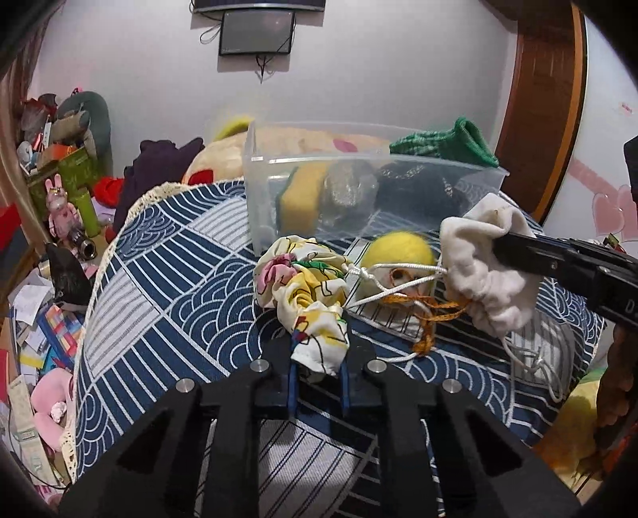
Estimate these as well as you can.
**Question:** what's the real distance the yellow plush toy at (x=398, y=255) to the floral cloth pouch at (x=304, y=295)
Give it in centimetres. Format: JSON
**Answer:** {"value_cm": 6.1}

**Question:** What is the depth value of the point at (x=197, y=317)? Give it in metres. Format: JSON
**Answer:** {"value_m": 0.138}

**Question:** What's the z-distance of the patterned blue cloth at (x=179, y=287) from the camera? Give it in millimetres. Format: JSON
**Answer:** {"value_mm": 155}

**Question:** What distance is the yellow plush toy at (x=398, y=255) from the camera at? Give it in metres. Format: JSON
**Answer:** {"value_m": 0.133}

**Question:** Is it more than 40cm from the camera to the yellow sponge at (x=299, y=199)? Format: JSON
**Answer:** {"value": false}

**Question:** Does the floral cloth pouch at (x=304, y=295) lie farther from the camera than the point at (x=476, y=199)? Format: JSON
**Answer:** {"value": false}

